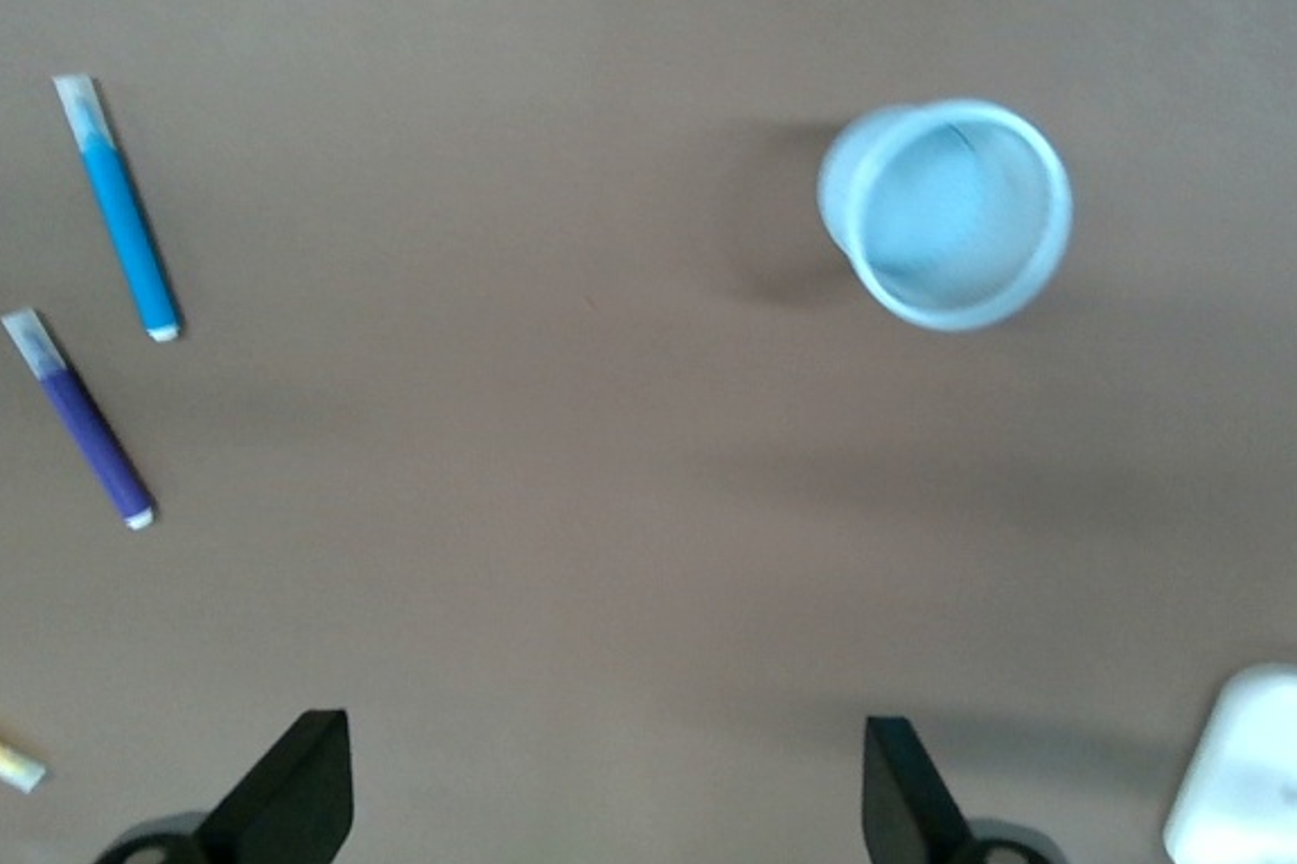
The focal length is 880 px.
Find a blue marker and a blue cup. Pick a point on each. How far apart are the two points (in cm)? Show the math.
Blue marker: pixel (122, 210), depth ≈ 44.2 cm
Blue cup: pixel (946, 213), depth ≈ 44.5 cm
Offset in the image plane ≈ 42.1 cm
Depth offset = 44.5 − 44.2 = 0.3 cm
Total distance = √(offset in the image plane² + depth offset²) = √(42.1² + 0.3²) = 42.1 cm
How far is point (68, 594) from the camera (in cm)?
53.3
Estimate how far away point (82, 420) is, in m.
0.481
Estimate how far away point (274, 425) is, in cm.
49.3
